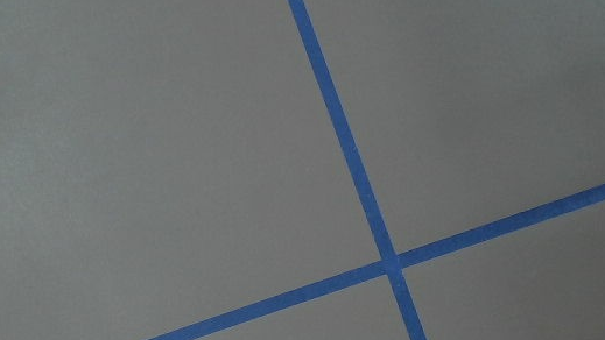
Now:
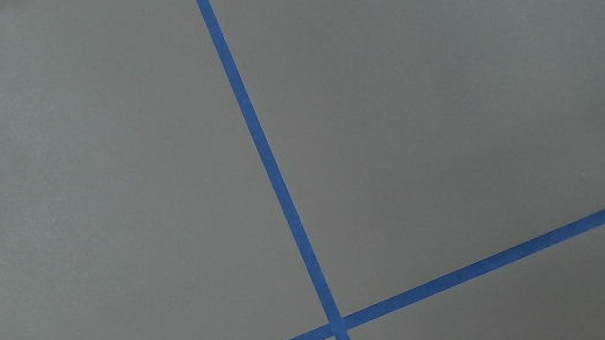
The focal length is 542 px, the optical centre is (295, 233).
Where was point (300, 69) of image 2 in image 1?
out of view
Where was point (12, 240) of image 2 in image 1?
[21, 147]
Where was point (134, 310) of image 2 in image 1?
[159, 233]
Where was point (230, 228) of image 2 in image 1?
[273, 147]
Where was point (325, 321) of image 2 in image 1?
[377, 258]
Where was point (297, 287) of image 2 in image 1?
[347, 217]
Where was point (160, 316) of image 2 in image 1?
[188, 241]
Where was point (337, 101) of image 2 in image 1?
[406, 6]
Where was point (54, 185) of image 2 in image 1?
[71, 87]
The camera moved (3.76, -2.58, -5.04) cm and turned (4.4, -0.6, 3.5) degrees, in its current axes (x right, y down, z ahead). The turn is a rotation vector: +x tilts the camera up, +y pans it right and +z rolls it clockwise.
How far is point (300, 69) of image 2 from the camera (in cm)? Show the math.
Match in image 1: out of view, so can't triangulate
Depth ≈ 43.6 cm
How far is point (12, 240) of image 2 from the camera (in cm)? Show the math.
Match in image 1: (21, 147)
Lens distortion: small
Without the rotation = (21, 147) rotated by (-4.4, 0.6, -3.5) degrees = (27, 206)
Parallax in y = 206 - 240 = -34 px
Pixels from centre = 206 - 233 = -27 px
Depth = (focal length · move down - pixels from centre · move ahead) / parallax = (542 · (-2.58) - (-27) · (-5.04)) / (-34) = (-1398.36 - 136.08) / (-34) = -1534.44 / (-34) = 45.1 cm
